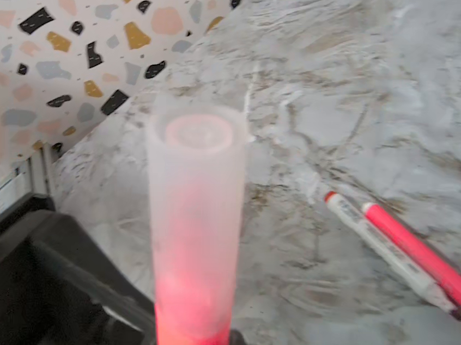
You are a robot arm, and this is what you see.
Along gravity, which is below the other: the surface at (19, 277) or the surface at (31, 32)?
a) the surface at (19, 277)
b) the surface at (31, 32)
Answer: b
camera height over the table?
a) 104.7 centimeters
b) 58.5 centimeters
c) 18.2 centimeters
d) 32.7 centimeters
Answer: d
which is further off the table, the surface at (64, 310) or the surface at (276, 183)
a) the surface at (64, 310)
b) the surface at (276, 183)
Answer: a
